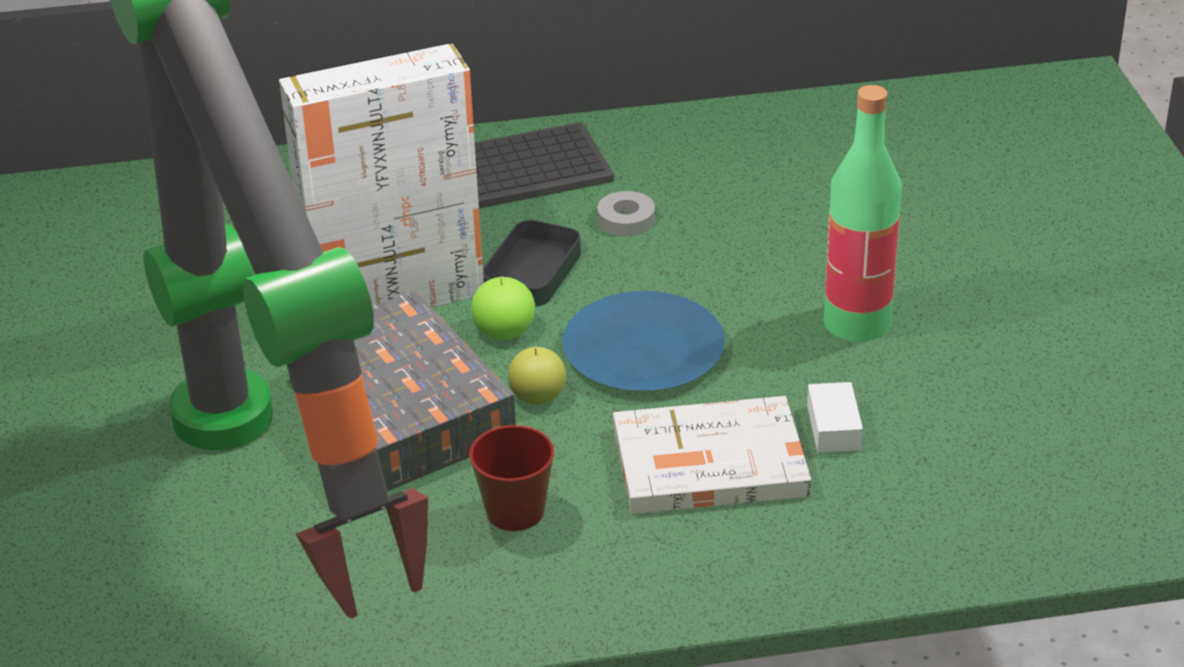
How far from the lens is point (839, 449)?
7.399ft

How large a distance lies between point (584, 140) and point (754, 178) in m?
0.22

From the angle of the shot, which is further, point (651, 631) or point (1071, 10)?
point (1071, 10)

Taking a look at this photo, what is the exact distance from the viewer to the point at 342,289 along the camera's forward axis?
1859mm

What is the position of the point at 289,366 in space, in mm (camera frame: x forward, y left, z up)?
(1887, 266, -29)

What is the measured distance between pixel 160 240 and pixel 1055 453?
109.1 cm

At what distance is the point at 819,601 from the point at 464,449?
41.6cm

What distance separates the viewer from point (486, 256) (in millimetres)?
2551

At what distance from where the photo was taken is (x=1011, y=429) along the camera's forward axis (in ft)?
7.47

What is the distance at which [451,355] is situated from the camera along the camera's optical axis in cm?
230.2

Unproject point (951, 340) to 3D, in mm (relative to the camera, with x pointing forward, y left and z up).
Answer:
(2401, -403, -8)

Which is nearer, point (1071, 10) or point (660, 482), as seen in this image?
point (660, 482)

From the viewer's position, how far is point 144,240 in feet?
8.51

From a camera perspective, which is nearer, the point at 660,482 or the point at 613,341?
the point at 660,482

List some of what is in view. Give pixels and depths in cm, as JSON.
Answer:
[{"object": "box", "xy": [425, 390], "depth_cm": 225.5}]

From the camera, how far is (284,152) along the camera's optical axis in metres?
2.74

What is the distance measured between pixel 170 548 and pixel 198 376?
0.19 m

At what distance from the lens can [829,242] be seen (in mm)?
2361
